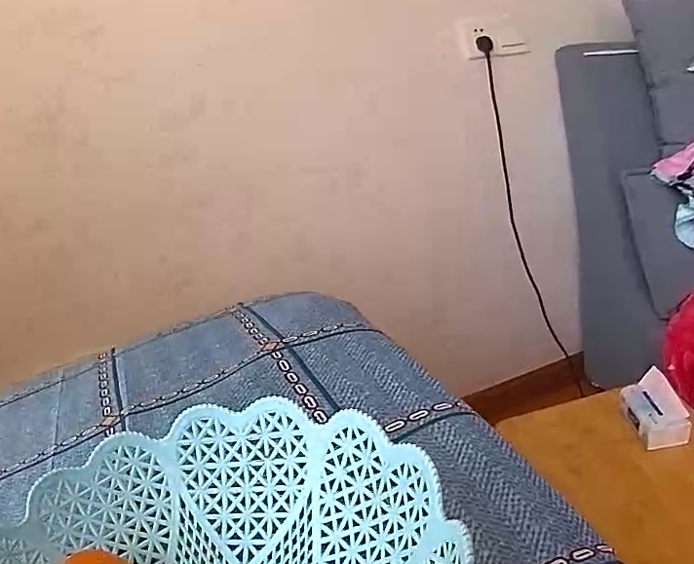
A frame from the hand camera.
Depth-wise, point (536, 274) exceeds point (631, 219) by 0.21 m.
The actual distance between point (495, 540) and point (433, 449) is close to 0.07 m.
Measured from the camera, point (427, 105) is 1.25 m away.
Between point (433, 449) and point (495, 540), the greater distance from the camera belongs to point (433, 449).
